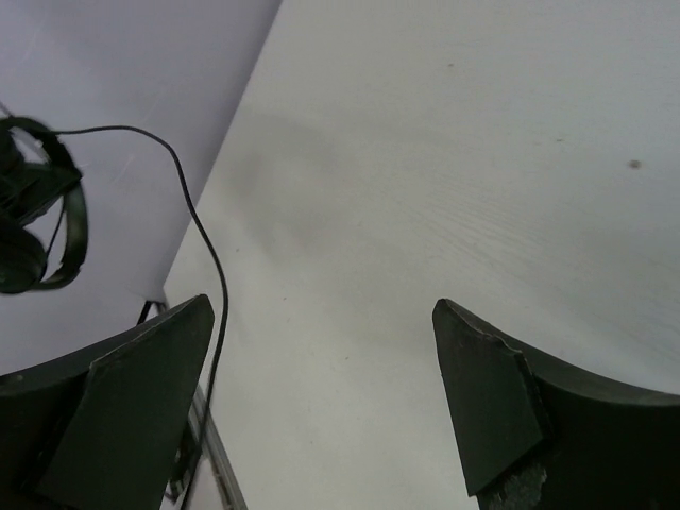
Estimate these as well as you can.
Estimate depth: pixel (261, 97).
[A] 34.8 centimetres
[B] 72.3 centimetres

[B] 72.3 centimetres

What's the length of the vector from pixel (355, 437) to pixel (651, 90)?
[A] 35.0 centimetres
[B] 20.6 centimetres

[A] 35.0 centimetres

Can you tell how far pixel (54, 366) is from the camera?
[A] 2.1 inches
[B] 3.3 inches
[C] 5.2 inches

[B] 3.3 inches

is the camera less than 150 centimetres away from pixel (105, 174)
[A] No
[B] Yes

[B] Yes

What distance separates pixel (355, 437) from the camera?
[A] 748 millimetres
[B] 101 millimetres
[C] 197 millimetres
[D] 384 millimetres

[D] 384 millimetres

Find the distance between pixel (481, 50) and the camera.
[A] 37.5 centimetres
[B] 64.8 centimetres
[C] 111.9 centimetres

[A] 37.5 centimetres

